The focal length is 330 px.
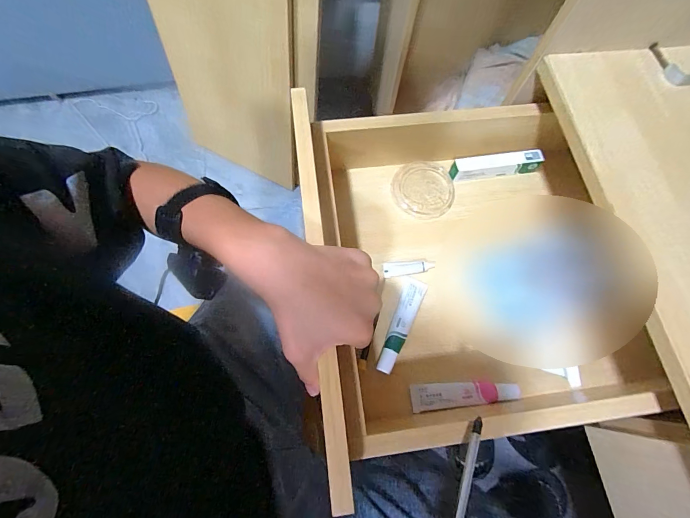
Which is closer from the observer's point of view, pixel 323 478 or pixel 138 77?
pixel 323 478

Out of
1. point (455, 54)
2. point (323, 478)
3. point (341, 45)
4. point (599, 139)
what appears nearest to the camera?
point (599, 139)

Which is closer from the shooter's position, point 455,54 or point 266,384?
point 266,384

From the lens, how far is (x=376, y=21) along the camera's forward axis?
100.9 centimetres

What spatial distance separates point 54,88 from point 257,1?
81.3cm

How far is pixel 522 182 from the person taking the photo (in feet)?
1.527

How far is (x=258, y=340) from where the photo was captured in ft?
1.563

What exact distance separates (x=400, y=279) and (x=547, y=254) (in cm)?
17.5

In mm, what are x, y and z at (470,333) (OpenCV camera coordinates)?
(149, 88, 390)

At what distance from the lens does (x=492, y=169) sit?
44.4 centimetres

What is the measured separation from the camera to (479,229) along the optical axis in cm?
42.7

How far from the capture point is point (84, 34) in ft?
3.329

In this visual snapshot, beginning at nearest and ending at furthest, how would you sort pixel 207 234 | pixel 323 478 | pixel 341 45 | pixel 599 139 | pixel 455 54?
1. pixel 207 234
2. pixel 599 139
3. pixel 323 478
4. pixel 455 54
5. pixel 341 45

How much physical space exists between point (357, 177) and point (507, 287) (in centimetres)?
24.1

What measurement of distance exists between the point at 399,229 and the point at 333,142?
5.48 inches

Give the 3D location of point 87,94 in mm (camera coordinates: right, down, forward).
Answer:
(-882, -562, 1125)

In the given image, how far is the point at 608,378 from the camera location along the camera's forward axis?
1.240ft

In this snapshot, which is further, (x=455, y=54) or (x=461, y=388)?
(x=455, y=54)

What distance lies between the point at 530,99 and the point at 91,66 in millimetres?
1346

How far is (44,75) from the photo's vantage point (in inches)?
42.52

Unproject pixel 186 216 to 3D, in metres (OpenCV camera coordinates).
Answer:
(-0.136, -0.037, 0.283)

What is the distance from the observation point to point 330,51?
1148 mm

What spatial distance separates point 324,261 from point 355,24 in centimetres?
108.2
